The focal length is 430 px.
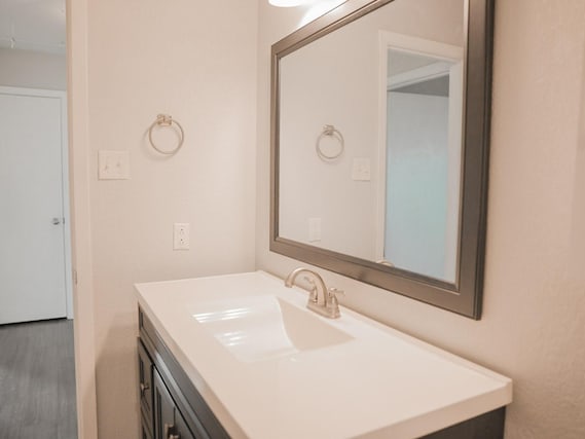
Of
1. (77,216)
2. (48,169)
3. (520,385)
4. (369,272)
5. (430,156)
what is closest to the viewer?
(520,385)

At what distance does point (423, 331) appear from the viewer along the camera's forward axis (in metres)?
1.09

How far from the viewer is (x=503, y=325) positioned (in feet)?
2.96

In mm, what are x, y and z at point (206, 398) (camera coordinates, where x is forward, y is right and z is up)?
(836, -170, -352)

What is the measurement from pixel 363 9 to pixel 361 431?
1128mm

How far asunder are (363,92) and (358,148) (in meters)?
0.17

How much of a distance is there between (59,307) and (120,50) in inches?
122

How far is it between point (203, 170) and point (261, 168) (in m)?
0.26

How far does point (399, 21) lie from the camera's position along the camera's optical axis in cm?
117

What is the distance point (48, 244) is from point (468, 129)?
3.91m

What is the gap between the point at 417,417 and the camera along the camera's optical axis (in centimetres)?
74

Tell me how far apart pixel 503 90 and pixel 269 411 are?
2.52 ft

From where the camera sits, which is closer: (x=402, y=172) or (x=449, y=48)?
(x=449, y=48)

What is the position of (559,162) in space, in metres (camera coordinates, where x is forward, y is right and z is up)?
(0.80, 0.49, 0.10)

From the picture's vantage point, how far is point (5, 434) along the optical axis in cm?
211

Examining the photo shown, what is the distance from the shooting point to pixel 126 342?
1.74m

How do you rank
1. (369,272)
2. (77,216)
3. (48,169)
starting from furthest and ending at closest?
(48,169)
(77,216)
(369,272)

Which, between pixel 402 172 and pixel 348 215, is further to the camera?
pixel 348 215

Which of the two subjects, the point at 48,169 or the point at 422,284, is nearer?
the point at 422,284

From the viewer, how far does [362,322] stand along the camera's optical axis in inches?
48.1

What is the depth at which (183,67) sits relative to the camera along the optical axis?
1754 mm

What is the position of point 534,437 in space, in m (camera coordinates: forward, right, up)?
(0.85, 0.47, -0.43)

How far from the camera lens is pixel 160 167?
1741 mm
